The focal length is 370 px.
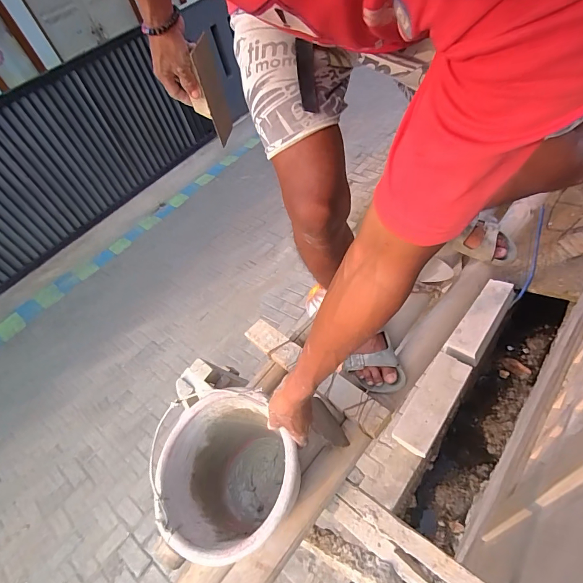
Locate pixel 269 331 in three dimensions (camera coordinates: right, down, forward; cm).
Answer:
(-5.2, 9.4, 85.9)

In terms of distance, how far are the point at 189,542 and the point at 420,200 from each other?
0.56 meters

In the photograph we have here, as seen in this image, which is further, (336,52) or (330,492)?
(330,492)

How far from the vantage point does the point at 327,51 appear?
0.46 metres

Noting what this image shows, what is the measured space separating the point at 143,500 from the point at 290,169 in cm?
221.8

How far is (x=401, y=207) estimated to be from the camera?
0.28 meters

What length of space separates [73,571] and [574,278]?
123.99 inches

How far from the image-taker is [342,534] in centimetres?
73.0

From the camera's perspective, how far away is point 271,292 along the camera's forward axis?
280.4cm

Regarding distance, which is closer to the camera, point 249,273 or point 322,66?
point 322,66

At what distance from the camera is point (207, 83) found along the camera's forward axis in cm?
59.5

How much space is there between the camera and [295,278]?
9.214 ft

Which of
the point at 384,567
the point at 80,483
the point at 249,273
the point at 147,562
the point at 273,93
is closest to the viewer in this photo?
the point at 273,93

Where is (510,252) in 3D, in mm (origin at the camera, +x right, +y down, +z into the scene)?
(520, -93, 868)

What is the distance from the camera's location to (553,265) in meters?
2.24

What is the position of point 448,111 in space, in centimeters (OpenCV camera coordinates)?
(10.2, -11.8, 23.9)

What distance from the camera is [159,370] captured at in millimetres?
2578

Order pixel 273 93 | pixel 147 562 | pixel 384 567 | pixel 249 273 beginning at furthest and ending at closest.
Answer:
pixel 249 273 → pixel 147 562 → pixel 384 567 → pixel 273 93

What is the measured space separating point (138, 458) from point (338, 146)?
2.32 metres

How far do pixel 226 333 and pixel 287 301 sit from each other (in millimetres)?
500

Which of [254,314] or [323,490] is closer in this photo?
[323,490]

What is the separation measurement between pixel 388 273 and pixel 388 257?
18 millimetres

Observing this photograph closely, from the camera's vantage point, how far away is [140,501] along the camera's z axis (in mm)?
2043
